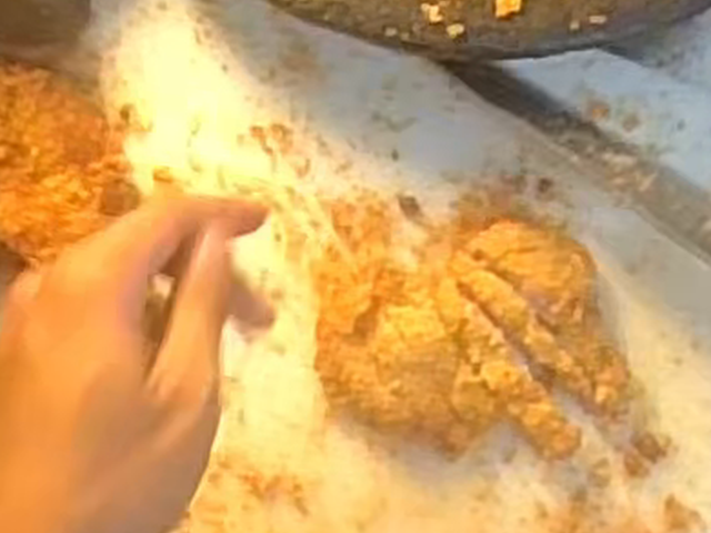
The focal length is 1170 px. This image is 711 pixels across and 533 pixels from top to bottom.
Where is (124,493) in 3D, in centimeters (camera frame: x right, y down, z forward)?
(-6.6, 6.5, 32.9)

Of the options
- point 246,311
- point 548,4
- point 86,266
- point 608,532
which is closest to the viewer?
point 86,266

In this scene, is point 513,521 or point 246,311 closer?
point 246,311

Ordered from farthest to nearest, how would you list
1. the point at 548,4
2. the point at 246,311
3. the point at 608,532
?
the point at 608,532 > the point at 548,4 > the point at 246,311

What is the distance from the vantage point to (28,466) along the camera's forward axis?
32.2 cm

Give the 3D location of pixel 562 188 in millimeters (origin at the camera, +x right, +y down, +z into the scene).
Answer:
(91, -34, 526)

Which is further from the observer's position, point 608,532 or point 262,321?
point 608,532

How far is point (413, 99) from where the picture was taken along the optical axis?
52.2cm

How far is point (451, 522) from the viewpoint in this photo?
20.28 inches

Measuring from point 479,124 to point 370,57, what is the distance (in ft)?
0.184

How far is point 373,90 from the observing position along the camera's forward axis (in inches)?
20.59

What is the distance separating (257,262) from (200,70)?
0.292ft

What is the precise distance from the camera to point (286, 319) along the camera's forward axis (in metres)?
0.524

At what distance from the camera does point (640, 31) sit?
465mm

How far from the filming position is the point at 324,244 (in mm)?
522

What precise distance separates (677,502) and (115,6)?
1.084 feet

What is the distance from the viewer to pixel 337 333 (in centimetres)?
50.2

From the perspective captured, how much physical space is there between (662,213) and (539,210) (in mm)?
71

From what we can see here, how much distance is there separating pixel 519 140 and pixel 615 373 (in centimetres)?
11.0

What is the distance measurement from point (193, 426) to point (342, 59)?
0.232 metres

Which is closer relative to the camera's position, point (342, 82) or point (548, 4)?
point (548, 4)

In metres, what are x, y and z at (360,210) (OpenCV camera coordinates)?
(0.002, -0.025, 0.523)

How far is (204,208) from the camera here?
38.1cm
